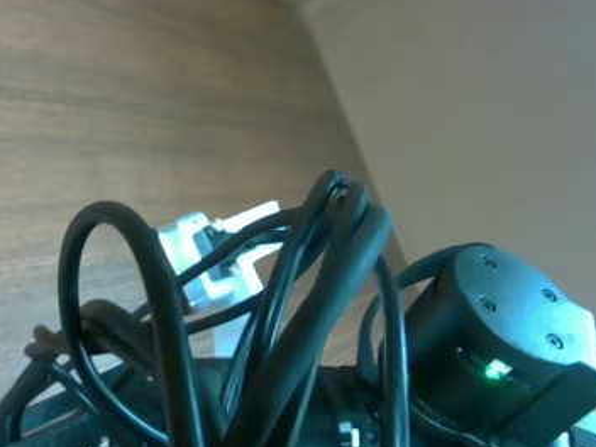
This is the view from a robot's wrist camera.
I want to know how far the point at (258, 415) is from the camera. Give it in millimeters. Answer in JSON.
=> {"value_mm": 75}
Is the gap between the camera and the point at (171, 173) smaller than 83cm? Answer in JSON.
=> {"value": true}
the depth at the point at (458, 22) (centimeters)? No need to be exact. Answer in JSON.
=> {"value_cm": 86}
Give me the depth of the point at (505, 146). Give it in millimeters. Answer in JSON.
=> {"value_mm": 854}
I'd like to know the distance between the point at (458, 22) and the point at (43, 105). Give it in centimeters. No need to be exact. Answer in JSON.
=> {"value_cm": 65}
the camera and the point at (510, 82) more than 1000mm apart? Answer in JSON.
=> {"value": false}
